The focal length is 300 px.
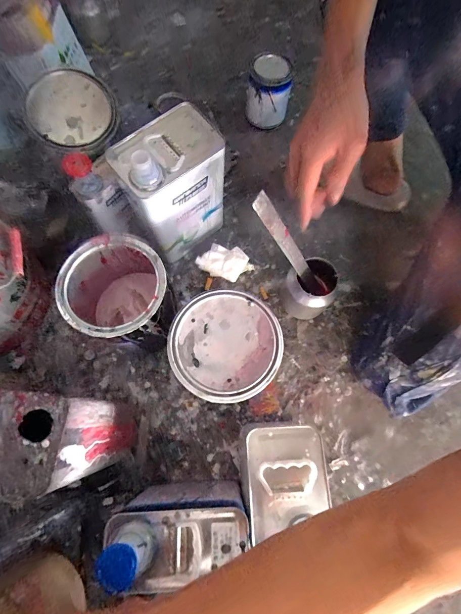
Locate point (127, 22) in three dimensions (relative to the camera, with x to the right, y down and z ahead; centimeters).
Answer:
(-29.8, -82.2, 88.2)

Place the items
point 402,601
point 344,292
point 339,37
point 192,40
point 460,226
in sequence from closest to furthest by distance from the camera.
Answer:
point 402,601 < point 339,37 < point 460,226 < point 344,292 < point 192,40

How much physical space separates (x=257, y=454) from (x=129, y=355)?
32.5cm

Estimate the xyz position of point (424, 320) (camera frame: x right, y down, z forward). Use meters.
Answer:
(0.296, 0.020, 0.464)

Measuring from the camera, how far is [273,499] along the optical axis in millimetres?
411

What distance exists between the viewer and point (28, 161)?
0.720 meters

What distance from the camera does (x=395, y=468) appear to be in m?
0.573

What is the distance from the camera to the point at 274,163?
75.5cm

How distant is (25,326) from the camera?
617mm

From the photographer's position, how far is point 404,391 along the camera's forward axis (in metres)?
0.514

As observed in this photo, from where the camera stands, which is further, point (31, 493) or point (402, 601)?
point (31, 493)

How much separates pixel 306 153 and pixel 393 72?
37.0 centimetres

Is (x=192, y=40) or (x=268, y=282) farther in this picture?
(x=192, y=40)

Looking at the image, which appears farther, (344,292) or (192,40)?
(192,40)

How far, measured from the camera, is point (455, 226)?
0.420m

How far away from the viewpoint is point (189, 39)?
894 millimetres

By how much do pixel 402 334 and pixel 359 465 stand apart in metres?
0.270

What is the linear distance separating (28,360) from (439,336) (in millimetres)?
729

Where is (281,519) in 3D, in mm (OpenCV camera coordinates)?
(68, 281, 402)

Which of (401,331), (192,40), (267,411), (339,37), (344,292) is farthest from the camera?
(192,40)

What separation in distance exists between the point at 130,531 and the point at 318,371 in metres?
0.418

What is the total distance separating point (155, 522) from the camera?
1.244 feet

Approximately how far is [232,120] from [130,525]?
87.0 cm
